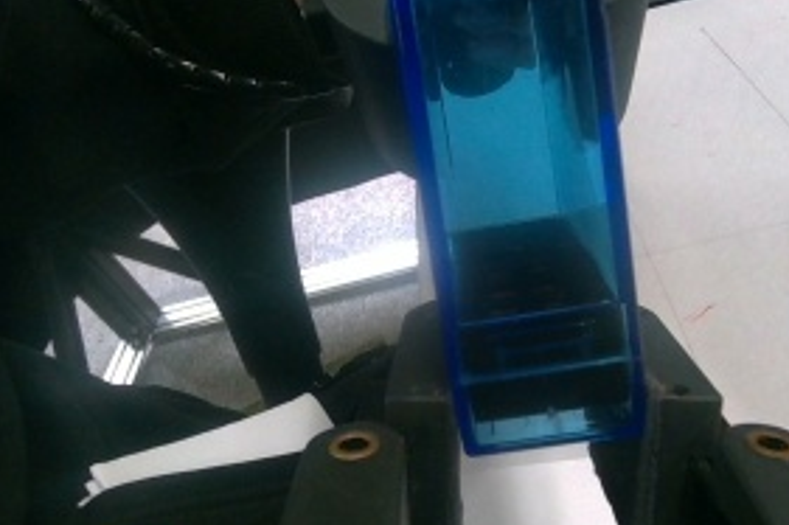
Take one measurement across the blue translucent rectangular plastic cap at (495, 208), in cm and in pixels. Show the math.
Actual span ≈ 2.4 cm
Opposite edges: (427, 217), (622, 193)
Apparent span = √((622 - 427)² + (217 - 193)²) = 196 px
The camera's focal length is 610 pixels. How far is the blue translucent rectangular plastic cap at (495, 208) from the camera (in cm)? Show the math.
Depth = focal length × actual span / apparent span = 610 × 2.4 / 196 = 7.5 cm
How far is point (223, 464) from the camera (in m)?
0.235
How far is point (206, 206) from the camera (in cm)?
37.5
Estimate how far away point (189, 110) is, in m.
0.275
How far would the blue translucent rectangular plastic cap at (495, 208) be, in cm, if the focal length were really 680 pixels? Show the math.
Depth = focal length × actual span / apparent span = 680 × 2.4 / 196 = 8.3 cm
